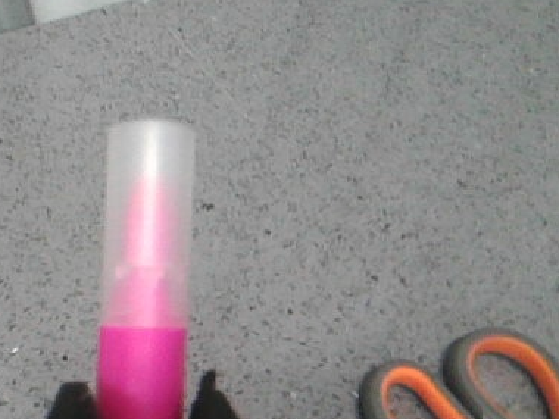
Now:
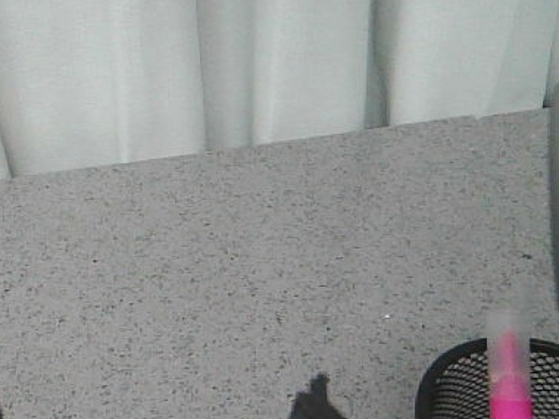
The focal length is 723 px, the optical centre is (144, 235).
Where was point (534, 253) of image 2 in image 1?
[216, 201]
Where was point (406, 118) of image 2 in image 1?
[52, 13]
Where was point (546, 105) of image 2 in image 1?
out of view
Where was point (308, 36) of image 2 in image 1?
out of view
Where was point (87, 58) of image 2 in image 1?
out of view
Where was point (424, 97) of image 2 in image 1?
out of view
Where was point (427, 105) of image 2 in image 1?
out of view
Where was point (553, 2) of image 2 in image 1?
out of view
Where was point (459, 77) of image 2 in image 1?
out of view
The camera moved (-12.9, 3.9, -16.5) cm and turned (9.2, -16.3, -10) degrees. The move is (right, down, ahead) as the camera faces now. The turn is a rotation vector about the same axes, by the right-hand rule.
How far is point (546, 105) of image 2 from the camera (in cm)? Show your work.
In image 1: out of view, so can't triangulate
Depth by eye: about 61.6 cm
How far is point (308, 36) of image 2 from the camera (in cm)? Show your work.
In image 1: out of view, so can't triangulate
Depth by eye: about 53.0 cm
